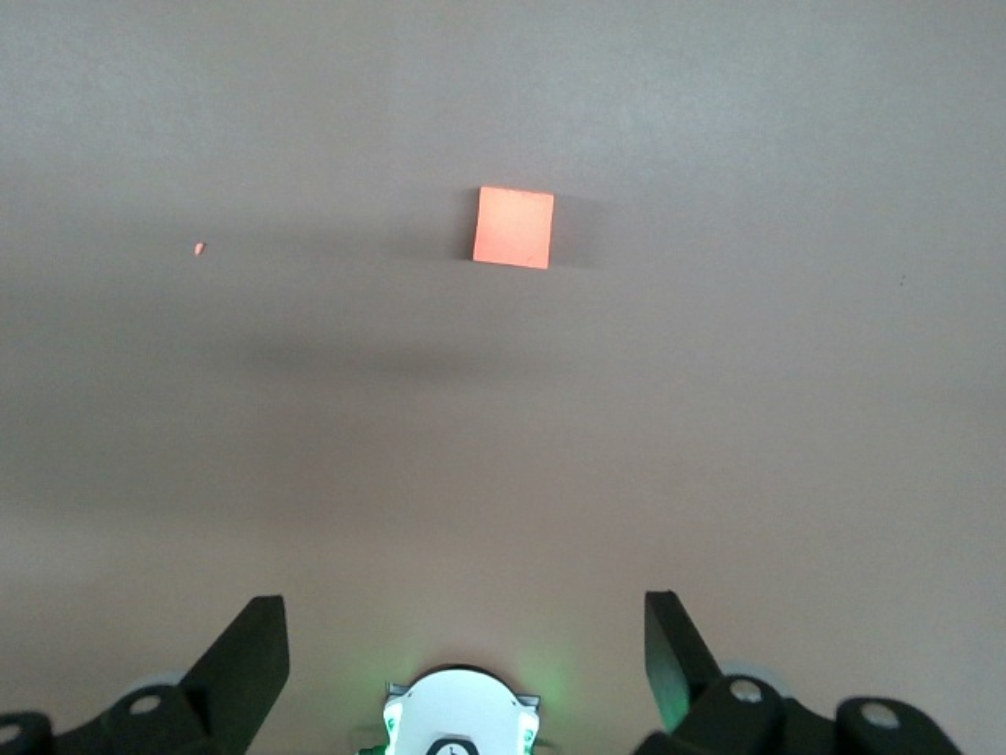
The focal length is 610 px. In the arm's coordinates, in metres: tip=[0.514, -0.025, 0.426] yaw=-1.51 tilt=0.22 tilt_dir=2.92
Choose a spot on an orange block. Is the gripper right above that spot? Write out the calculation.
Orange block: at (514, 219)
Going straight down, the gripper lands at: (518, 294)
Error right in the picture ≈ -0.002 m
Error up in the picture ≈ 0.072 m
Picture right, in the arm's axes = (cos(yaw), sin(yaw)) = (cos(-1.51), sin(-1.51)) = (0.061, -0.998)
Picture up, in the arm's axes = (-sin(yaw), cos(yaw)) = (0.998, 0.061)
Move = error right × picture right + error up × picture up = -0.002 × (0.061, -0.998) + 0.072 × (0.998, 0.061) = (0.072, 0.006) m
Goal = tip + move = (0.514, -0.025) + (0.072, 0.006) = (0.586, -0.019) m
Length of the move = √(0.072² + 0.006²) = 0.072 m
Lined up (within 0.02 m)? 0.072 ≥ 0.02, so no
